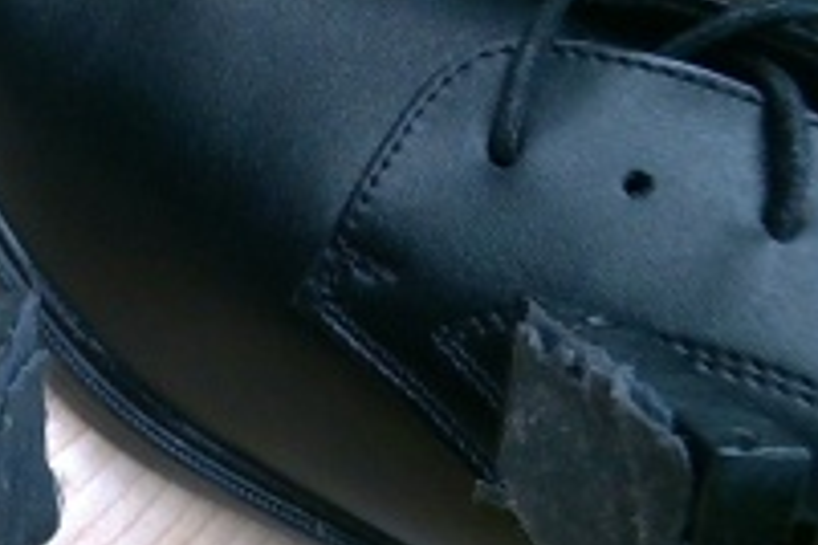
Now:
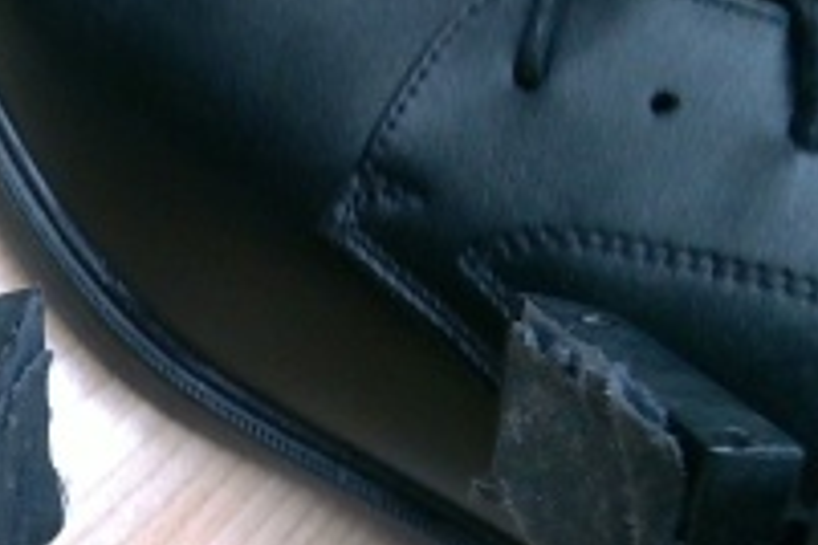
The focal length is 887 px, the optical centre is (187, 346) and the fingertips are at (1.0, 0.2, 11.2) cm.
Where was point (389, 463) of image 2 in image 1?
[365, 519]
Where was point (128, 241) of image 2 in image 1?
[101, 301]
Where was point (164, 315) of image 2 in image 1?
[140, 373]
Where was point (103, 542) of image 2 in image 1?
out of view
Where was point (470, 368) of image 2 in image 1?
[443, 441]
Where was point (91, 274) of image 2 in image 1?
[63, 330]
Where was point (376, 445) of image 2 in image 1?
[352, 502]
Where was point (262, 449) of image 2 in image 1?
[239, 500]
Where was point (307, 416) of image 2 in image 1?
[282, 472]
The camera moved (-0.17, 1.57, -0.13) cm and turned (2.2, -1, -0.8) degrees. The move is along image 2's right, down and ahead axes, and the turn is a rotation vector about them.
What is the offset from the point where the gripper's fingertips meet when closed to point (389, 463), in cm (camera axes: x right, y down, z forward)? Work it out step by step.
In image 1: (365, 519)
Lens distortion: small
With the camera's turn undone = (365, 519) rotated by (-2.2, 1, 0.8) degrees = (380, 558)
Disparity in y = 558 - 463 = 95 px
Pixels from centre = 558 - 346 = 212 px
Depth = (focal length × move down - pixels from centre × move ahead) / disparity = (887 × 1.57 - 212 × (-0.13)) / 95 = (1392.59 - (-27.56)) / 95 = 1420.15 / 95 = 14.9 cm
Right of the camera = (x - centre x) × depth / focal length = (389 - 187) × 14.9 / 887 = 3.4 cm
Down from the camera = (y - centre y) × depth / focal length = (463 - 346) × 14.9 / 887 = 2.0 cm
Offset = (right, down, depth) - fingertips = (3.4, 2.0, 14.9) - (1.0, 0.2, 11.2) = (2.4, 1.8, 3.7) cm
If I closed now, would that point be between the fingertips? no
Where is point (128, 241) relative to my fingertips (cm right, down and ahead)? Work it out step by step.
In image 1: (101, 301)
Lens distortion: small
With the camera's turn undone = (101, 301) rotated by (-2.2, 1, 0.8) degrees = (117, 334)
Disparity in y = 334 - 241 = 93 px
Pixels from centre = 334 - 346 = -12 px
Depth = (focal length × move down - pixels from centre × move ahead) / disparity = (887 × 1.57 - (-12) × (-0.13)) / 93 = (1392.59 - 1.56) / 93 = 1391.03 / 93 = 15.0 cm
Right of the camera = (x - centre x) × depth / focal length = (128 - 187) × 15.0 / 887 = -1.0 cm
Down from the camera = (y - centre y) × depth / focal length = (241 - 346) × 15.0 / 887 = -1.8 cm
Offset = (right, down, depth) - fingertips = (-1.0, -1.8, 15.0) - (1.0, 0.2, 11.2) = (-2.0, -2.0, 3.8) cm
If I closed now, would that point be between the fingertips? no
